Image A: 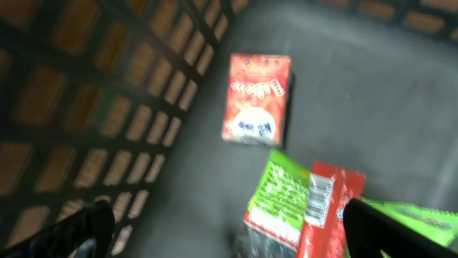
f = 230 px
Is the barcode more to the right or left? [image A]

Right

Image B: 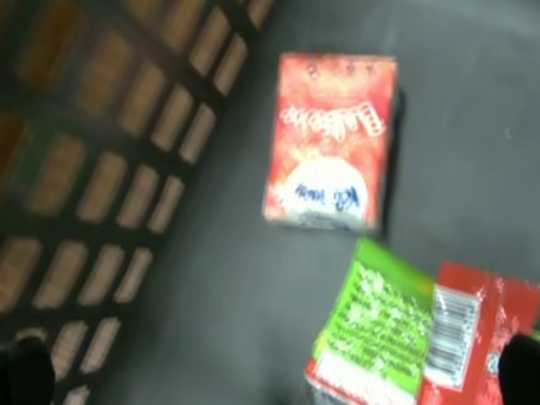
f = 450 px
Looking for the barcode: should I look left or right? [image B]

Right

